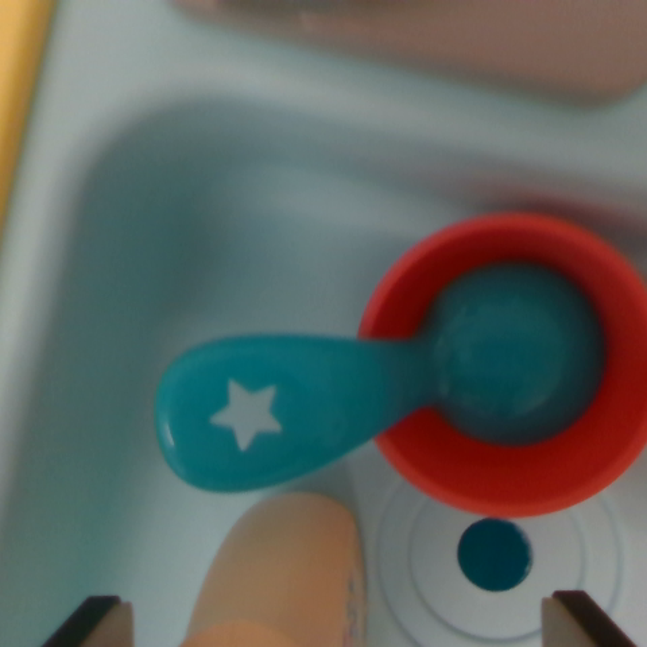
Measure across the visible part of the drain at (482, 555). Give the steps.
Actual span ≈ 1.8 cm
Edge pixels: (457, 555), (530, 555)
Span in the image = 530 - 457 = 73 px
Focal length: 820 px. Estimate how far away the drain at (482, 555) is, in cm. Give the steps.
Depth = focal length · actual span / span in the image = 820 · 1.8 / 73 = 20.2 cm
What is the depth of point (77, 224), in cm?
14.7
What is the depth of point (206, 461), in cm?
14.2
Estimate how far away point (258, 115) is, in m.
0.153
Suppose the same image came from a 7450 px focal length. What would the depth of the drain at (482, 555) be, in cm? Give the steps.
Depth = focal length · actual span / span in the image = 7450 · 1.8 / 73 = 183.7 cm
